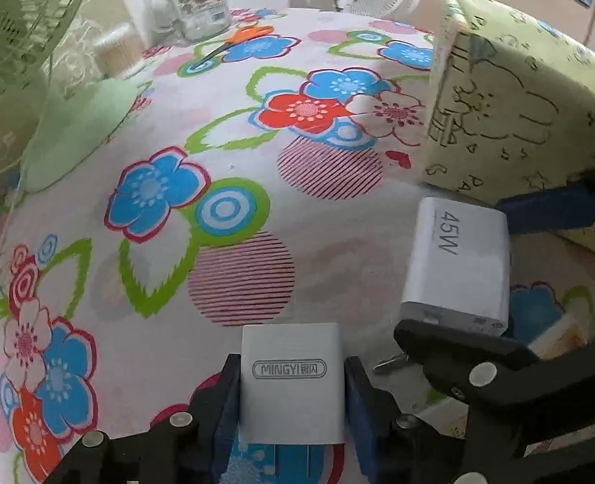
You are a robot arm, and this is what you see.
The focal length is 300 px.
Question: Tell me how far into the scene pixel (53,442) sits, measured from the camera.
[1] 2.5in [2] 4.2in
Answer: 2

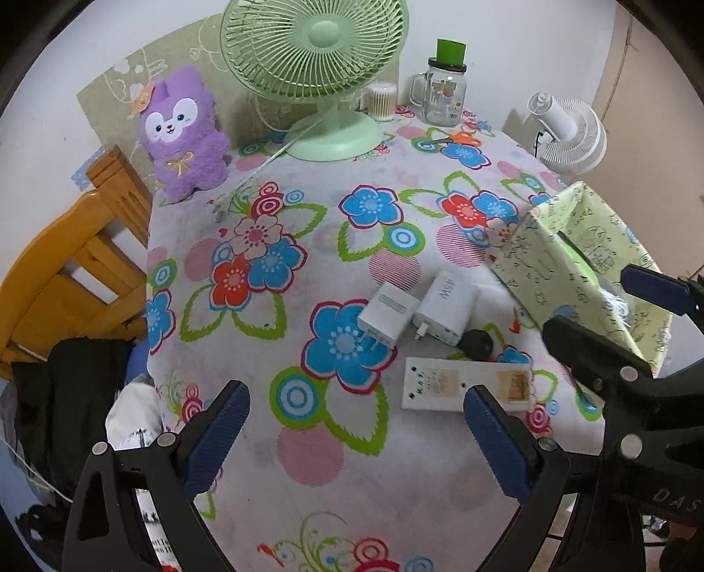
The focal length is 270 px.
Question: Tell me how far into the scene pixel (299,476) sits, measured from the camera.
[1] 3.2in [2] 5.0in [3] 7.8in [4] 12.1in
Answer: 3

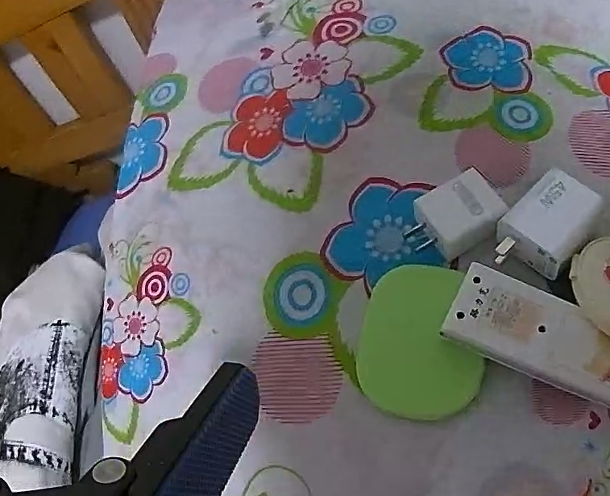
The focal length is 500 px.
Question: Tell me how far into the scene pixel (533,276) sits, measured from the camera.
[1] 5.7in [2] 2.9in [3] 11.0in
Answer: 3

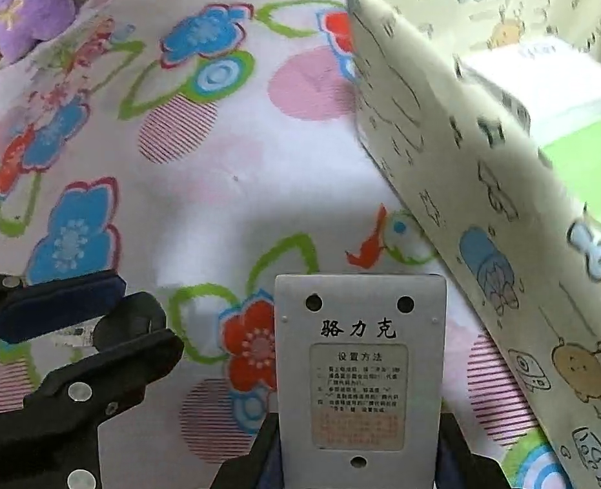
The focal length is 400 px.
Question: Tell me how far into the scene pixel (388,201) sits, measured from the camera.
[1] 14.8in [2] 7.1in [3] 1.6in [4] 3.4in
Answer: 2

